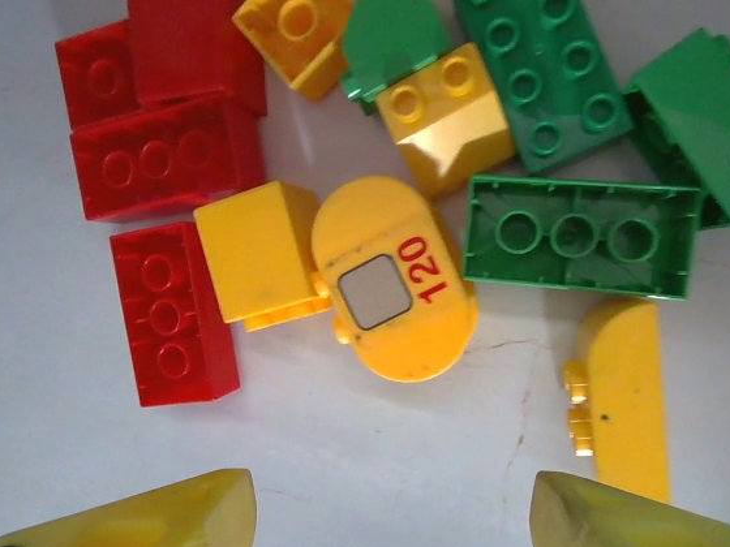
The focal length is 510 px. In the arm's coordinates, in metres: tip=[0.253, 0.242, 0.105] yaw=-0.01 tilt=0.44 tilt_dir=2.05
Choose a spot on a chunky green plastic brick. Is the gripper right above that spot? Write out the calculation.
Chunky green plastic brick: pixel (608, 237)
Spot straight below the gripper: (449, 386)
Error right in the image ~ 0.047 m
Error up in the image ~ 0.051 m
Image right, in the arm's axes = (cos(yaw), sin(yaw)) = (cos(-0.01), sin(-0.01)) = (1.000, -0.010)
Image up, in the arm's axes = (-sin(yaw), cos(yaw)) = (0.010, 1.000)
Move = error right * image right + error up * image up = 0.047 * (1.000, -0.010) + 0.051 * (0.010, 1.000) = (0.048, 0.051) m
Goal = tip + move = (0.253, 0.242) + (0.048, 0.051) = (0.301, 0.293) m
Distance to move = sqrt(0.048**2 + 0.051**2) = 0.070 m
Lined up (within 0.02 m)? 0.070 >= 0.02, so no
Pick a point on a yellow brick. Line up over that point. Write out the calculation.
Yellow brick: pixel (443, 116)
Spot straight below the gripper: (449, 386)
Error right in the image ~ 0.001 m
Error up in the image ~ 0.085 m
Image right, in the arm's axes = (cos(yaw), sin(yaw)) = (cos(-0.01), sin(-0.01)) = (1.000, -0.010)
Image up, in the arm's axes = (-sin(yaw), cos(yaw)) = (0.010, 1.000)
Move = error right * image right + error up * image up = 0.001 * (1.000, -0.010) + 0.085 * (0.010, 1.000) = (0.002, 0.085) m
Goal = tip + move = (0.253, 0.242) + (0.002, 0.085) = (0.255, 0.327) m
Distance to move = sqrt(0.002**2 + 0.085**2) = 0.085 m
Already lined up (within 0.02 m)? 0.085 >= 0.02, so no
